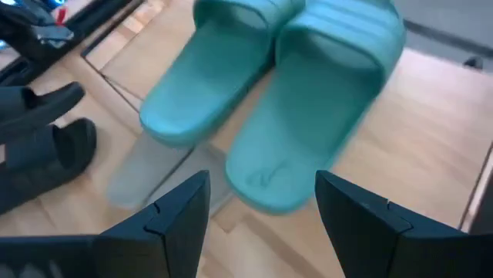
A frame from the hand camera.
Query: What is the depth gap between the gripper fingertips and the teal slide at (x=327, y=55), along the approach direction only?
Result: 14.5 cm.
Query: What is the depth gap between the gripper fingertips and the black slide at (x=48, y=155), along the approach direction only?
Result: 27.5 cm.
Query: so is the black slide at (x=48, y=155) left of the tool tip or what
Reply YES or NO.
Result: YES.
Query: From the jaws, how far left or right is the teal slide at (x=327, y=55)?
Result: Right 6.4 cm.
Query: How far above or below the gripper's pointing line is the teal slide at (x=327, y=55) in the wrist camera image?
Result: Up 4.7 cm.
